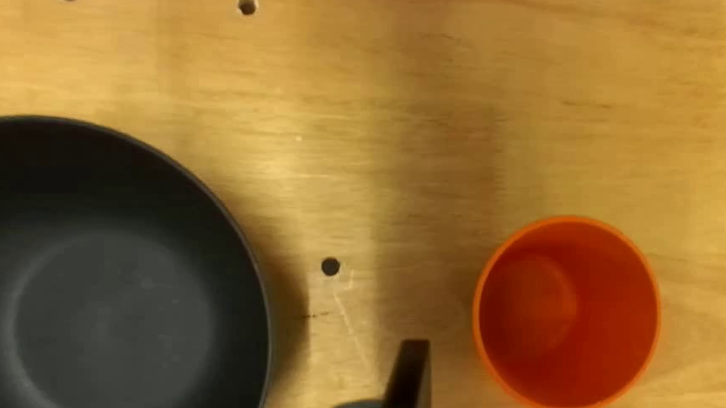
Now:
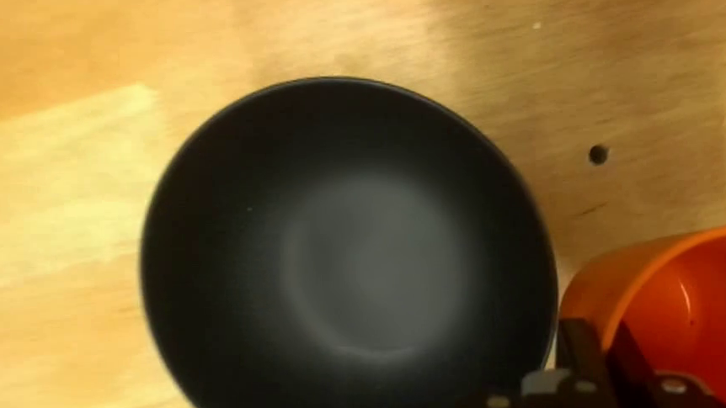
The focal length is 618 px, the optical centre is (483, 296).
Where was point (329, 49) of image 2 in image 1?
[91, 102]
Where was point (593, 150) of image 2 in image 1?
[326, 261]
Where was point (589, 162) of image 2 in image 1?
[320, 271]
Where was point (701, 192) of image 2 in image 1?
[417, 321]
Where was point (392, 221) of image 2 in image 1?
[107, 279]
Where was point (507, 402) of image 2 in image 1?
on the gripper
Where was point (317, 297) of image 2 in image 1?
out of view
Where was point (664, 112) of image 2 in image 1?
[397, 243]
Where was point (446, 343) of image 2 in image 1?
out of view
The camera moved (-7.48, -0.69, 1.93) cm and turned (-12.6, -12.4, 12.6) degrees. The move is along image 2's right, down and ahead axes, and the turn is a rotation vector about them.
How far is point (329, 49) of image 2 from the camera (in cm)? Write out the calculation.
Same point in image 1: (91, 102)
Lens distortion: small
With the camera's turn undone = (91, 102) rotated by (12.6, 12.4, -12.6) degrees = (191, 49)
Parallax in x = 191 - 329 = -138 px
Pixels from centre = 191 - 483 = -292 px
Depth = (focal length · move right - pixels from centre · move ahead) / parallax = (618 · (-7.48) - (-292) · 1.93) / (-138) = (-4622.64 - (-563.56)) / (-138) = -4059.08 / (-138) = 29.4 cm
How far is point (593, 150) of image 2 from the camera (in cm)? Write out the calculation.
Same point in image 1: (326, 261)
Lens distortion: small
With the camera's turn undone = (326, 261) rotated by (12.6, 12.4, -12.6) degrees = (441, 146)
Parallax in x = 441 - 593 = -152 px
Pixels from centre = 441 - 483 = -42 px
Depth = (focal length · move right - pixels from centre · move ahead) / parallax = (618 · (-7.48) - (-42) · 1.93) / (-152) = (-4622.64 - (-81.06)) / (-152) = -4541.58 / (-152) = 29.9 cm
